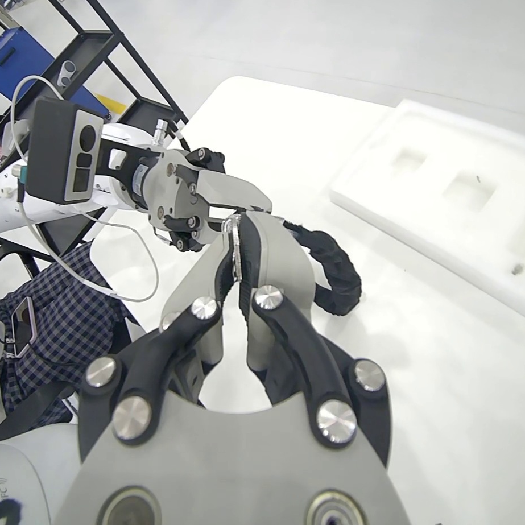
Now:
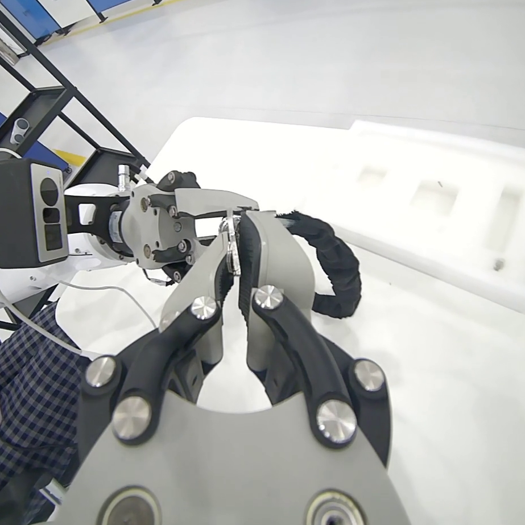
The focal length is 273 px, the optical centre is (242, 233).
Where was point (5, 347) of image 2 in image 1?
[44, 276]
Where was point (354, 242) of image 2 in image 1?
[377, 225]
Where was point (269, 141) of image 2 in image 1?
[309, 111]
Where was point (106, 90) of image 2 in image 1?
[150, 35]
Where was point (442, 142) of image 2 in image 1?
[490, 135]
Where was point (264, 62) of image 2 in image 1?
[318, 19]
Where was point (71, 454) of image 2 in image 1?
hidden
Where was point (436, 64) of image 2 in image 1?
[507, 45]
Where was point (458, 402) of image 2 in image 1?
[446, 390]
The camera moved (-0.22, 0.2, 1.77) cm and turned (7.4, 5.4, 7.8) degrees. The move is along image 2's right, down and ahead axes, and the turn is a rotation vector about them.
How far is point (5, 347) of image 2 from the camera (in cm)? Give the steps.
In image 1: (44, 276)
Lens distortion: too large to triangulate
Estimated depth ≈ 65.0 cm
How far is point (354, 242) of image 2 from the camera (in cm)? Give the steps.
In image 1: (377, 225)
Lens distortion: small
Without the rotation = (377, 225) rotated by (-7.4, -5.4, -7.8) degrees = (347, 244)
Disparity in x = 347 − 354 = -7 px, too small to triangulate
Estimated depth ≈ 40.1 cm
